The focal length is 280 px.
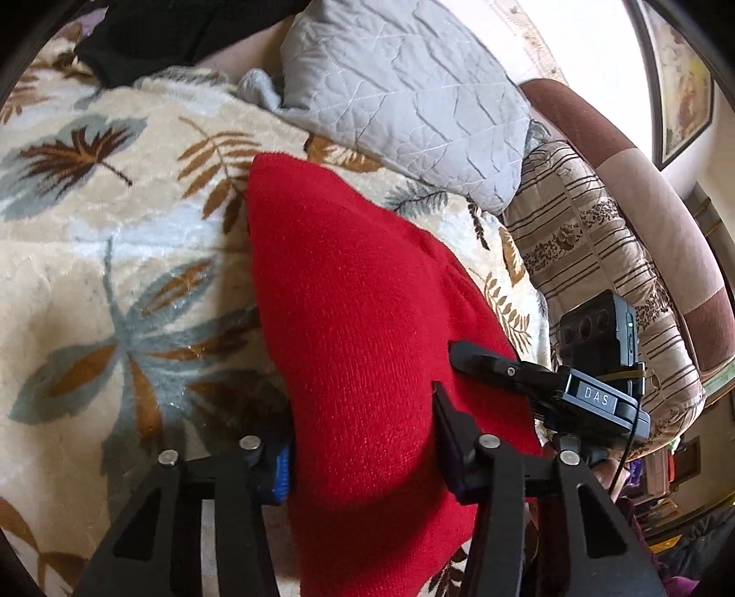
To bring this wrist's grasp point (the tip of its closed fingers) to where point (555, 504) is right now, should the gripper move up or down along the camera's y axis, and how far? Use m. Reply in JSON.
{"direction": "down", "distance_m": 0.017}

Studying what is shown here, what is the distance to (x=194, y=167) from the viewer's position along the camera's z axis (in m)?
0.168

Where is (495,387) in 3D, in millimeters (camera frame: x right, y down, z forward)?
(79, 44, 156)

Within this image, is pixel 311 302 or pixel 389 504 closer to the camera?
pixel 389 504

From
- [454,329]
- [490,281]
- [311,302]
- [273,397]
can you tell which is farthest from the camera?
[490,281]

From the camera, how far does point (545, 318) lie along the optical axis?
479 millimetres

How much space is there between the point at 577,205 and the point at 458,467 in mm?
662

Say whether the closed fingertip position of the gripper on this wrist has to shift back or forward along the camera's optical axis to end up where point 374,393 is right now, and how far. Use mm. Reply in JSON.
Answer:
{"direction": "back", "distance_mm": 44}

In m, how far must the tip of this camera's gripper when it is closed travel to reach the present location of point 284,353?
0.049

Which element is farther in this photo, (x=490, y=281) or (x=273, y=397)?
(x=490, y=281)

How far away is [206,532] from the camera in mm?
83

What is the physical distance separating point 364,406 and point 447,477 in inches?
1.49

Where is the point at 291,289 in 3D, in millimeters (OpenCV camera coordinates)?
(-29, -10, 105)

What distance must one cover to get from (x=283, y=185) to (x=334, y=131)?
174mm

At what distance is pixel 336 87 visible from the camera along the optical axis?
23.0 cm

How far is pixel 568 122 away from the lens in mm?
499

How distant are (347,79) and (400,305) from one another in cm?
28.6

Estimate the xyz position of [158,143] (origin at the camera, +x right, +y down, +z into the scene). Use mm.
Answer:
(-170, -140, 149)

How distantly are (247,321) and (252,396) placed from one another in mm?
44

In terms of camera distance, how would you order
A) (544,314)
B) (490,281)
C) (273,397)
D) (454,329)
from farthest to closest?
(544,314)
(490,281)
(454,329)
(273,397)

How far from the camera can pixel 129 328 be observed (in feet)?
0.340

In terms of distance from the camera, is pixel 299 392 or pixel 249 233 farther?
pixel 249 233

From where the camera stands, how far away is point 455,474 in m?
0.073

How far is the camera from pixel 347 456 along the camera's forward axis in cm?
7.8

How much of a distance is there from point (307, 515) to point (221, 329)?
4.18 inches

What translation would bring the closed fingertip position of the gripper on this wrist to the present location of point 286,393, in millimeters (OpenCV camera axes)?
(-44, 9, 18)

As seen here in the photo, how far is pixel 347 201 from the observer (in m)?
0.192
